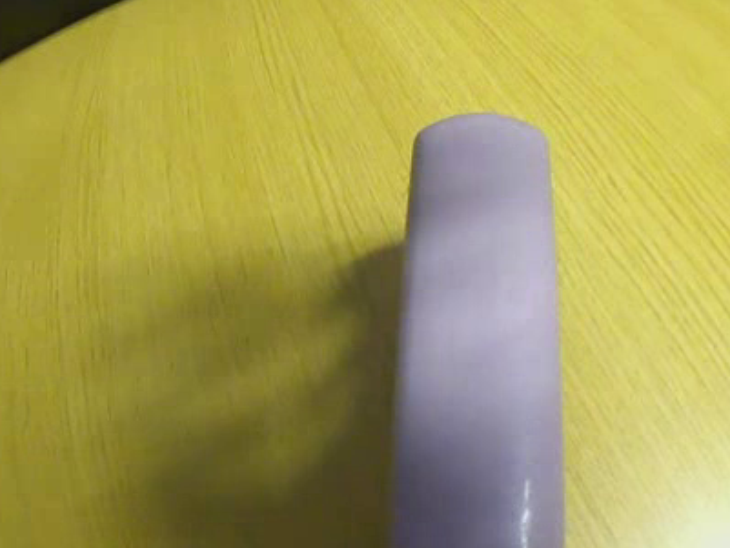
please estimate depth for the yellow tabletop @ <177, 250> 25.1 centimeters
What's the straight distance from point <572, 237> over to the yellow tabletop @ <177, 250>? 16.8 centimeters
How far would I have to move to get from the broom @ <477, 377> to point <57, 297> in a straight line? 22.5 centimeters
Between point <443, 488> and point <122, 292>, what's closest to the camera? point <443, 488>
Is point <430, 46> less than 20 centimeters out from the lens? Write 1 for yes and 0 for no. 0
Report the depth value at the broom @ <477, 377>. 10.6 centimeters
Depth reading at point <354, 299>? 21.9 centimeters
